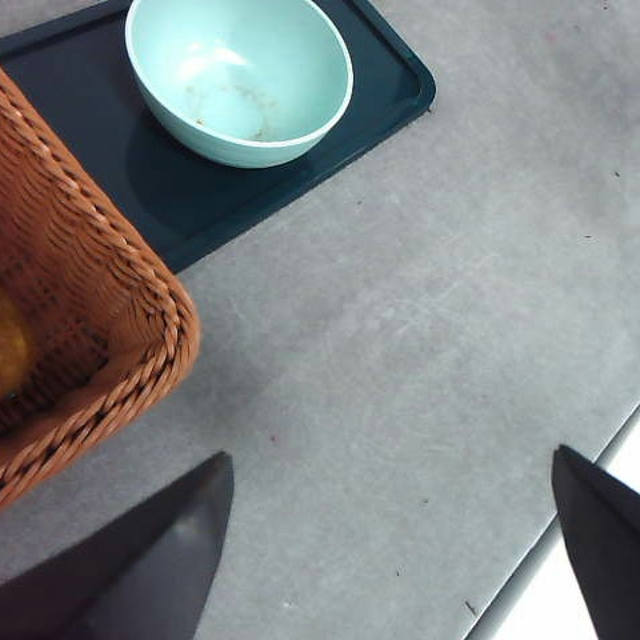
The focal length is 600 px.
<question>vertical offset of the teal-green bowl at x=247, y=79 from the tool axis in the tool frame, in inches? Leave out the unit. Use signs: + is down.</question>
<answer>-3.1</answer>
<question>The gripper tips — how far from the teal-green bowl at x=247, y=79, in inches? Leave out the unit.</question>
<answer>13.2</answer>
